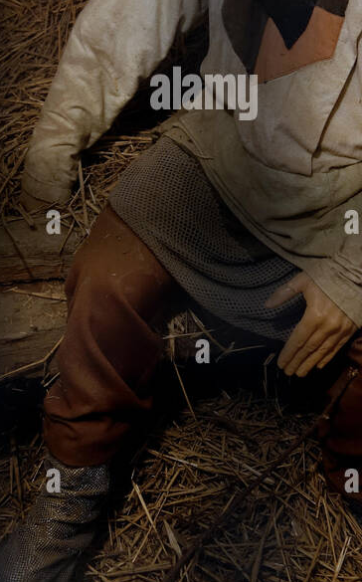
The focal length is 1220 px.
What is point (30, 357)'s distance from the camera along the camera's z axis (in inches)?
75.6

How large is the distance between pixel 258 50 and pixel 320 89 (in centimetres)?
12

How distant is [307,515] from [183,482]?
21cm

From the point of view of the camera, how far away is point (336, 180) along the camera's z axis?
173 cm

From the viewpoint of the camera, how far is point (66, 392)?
183 centimetres

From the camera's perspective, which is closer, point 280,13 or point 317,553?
point 280,13

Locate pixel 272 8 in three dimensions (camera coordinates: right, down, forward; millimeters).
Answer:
(129, -396, 1689)

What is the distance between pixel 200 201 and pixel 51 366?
357 millimetres

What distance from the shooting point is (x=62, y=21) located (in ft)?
7.35

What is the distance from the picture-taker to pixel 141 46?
1.86 metres

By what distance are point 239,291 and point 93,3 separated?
19.6 inches

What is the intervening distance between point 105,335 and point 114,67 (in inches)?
16.6

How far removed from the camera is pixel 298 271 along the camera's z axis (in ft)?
5.86

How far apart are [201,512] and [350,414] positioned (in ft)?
1.26

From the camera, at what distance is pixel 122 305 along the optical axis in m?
1.80

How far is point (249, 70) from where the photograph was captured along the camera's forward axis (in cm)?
174

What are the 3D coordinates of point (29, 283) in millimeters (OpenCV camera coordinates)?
(-240, -14, 1958)

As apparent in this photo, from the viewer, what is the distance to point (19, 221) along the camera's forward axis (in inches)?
79.7

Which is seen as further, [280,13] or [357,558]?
[357,558]

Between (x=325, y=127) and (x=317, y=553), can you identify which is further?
(x=317, y=553)

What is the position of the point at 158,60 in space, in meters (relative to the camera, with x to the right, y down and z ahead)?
(-0.04, -0.36, 1.89)
